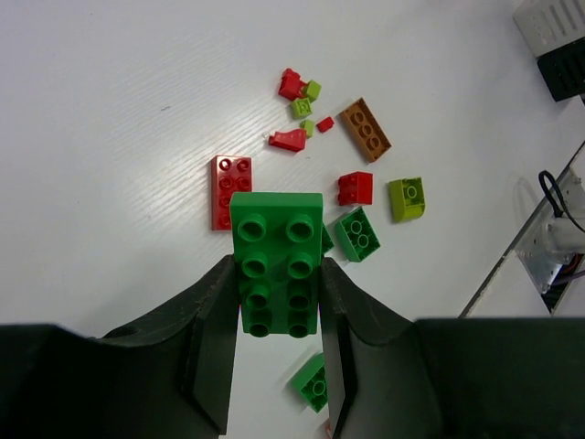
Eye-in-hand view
how far away is the spot at x=294, y=46 from the camera in this shot
In millimeters, please.
Answer:
Approximately 363 millimeters
The spot at x=55, y=131 from the spot at x=447, y=113, distance, in millimeters?
Answer:
Approximately 427 millimeters
the depth at the spot at x=290, y=100, in millimeters?
Answer:
Approximately 356 millimeters
what is distance between the spot at x=83, y=273 and the spot at x=290, y=100
In millimeters, please.
Answer:
Approximately 239 millimeters
Straight-line distance, the spot at x=139, y=228 to the spot at x=248, y=112, in millimeters?
Answer:
Approximately 144 millimeters
